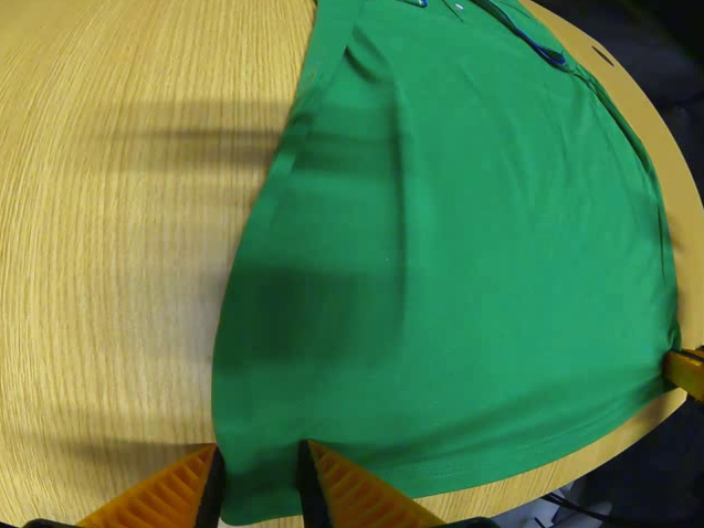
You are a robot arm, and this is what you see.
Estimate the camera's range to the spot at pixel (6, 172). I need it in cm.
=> 12.0 centimetres
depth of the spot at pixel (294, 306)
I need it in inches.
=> 5.9 inches
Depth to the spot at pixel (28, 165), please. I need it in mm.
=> 125 millimetres
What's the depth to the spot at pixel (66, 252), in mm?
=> 127 millimetres
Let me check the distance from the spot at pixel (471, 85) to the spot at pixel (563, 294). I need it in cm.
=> 16.4 centimetres
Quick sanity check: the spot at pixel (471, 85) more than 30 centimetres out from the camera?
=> no
